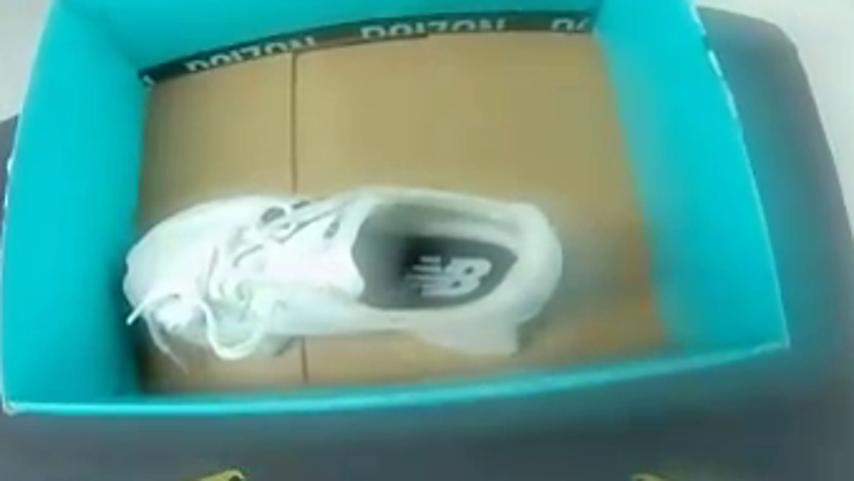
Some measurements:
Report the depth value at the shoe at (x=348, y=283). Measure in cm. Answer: I'd estimate 24.6 cm.
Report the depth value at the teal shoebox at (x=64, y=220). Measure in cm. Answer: I'd estimate 28.1 cm.
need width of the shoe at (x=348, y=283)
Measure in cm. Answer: Maybe 7.3 cm.
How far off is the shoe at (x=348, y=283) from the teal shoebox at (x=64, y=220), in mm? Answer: They're about 211 mm apart.
